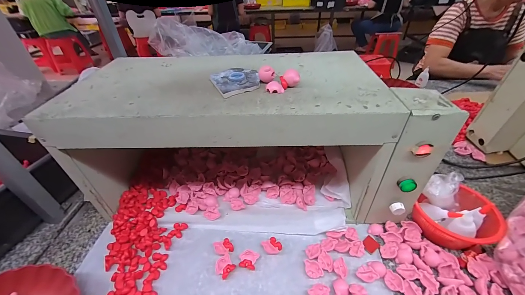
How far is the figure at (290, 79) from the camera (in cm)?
38.4
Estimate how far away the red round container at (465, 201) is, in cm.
46.0
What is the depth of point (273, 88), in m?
0.38
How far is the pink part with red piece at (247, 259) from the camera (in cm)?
44.1
